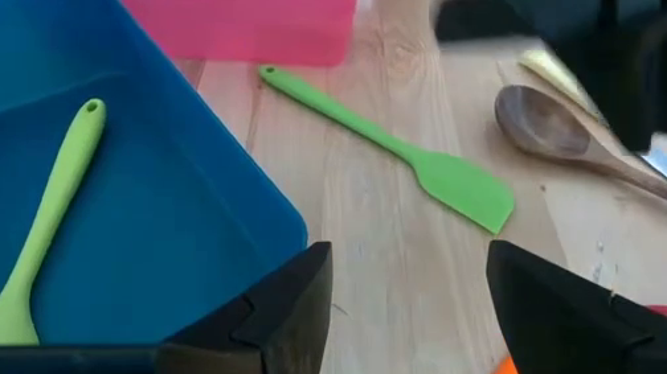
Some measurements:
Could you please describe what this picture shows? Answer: A black gripper is held over a wooden surface with a green spatula, a brown wooden spoon, a pink container, and a blue tray that has another green utensil in it.
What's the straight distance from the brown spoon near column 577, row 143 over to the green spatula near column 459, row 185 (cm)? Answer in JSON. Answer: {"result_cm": 10.0}
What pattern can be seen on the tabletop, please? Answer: It has a natural wood grain with light and slightly darker streaks.
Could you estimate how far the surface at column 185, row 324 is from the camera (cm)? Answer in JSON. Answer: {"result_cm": 21.3}
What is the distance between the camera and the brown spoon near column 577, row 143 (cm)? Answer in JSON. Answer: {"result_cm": 28.7}
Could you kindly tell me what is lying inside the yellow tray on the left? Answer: The tray is blue; it holds a green utensil.
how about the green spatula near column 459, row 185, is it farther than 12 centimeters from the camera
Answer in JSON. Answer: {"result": true}
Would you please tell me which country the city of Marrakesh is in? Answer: Morocco
